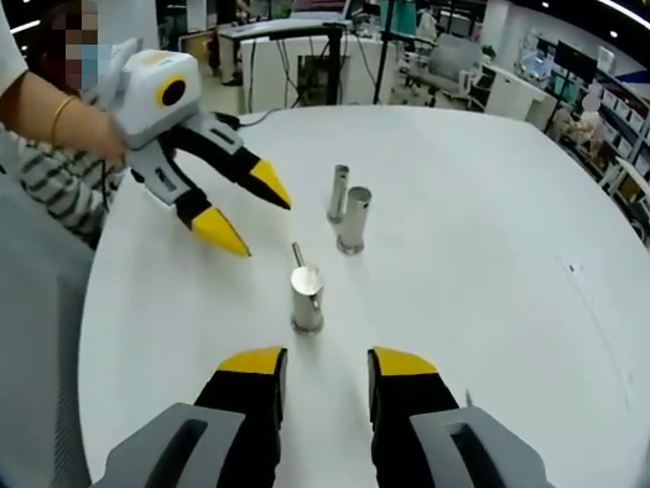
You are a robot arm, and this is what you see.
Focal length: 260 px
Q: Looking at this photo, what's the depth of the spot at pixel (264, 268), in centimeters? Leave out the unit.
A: 22.9
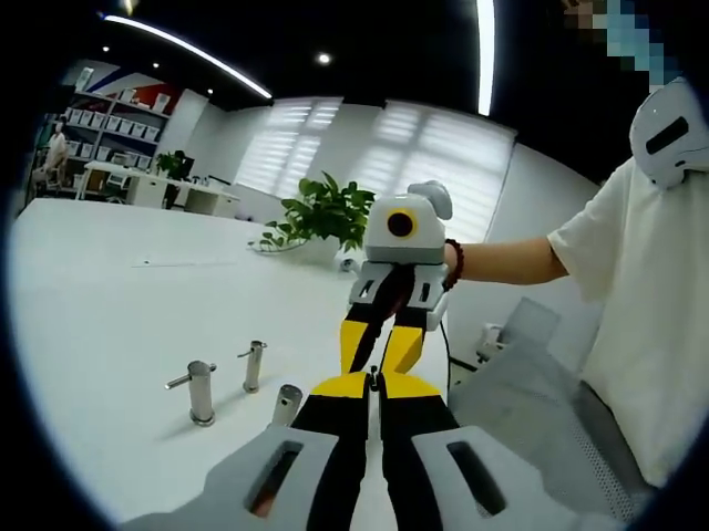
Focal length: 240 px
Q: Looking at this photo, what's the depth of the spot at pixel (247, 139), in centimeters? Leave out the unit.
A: 362.6
